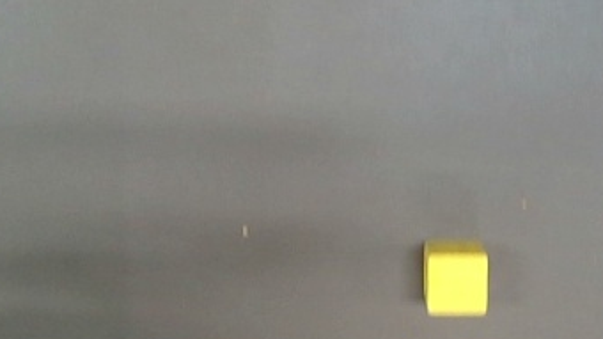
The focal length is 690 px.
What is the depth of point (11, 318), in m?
0.628
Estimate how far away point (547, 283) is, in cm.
61.6
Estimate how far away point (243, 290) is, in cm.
62.1
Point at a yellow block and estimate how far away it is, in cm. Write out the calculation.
Pixel: (454, 263)
Endpoints: (424, 278), (486, 278)
Size in the image = 486 - 424 = 62 px
True size ~ 5.1 cm
Distance = focal length * true size / size in the image = 690 * 5.1 / 62 = 56.8 cm
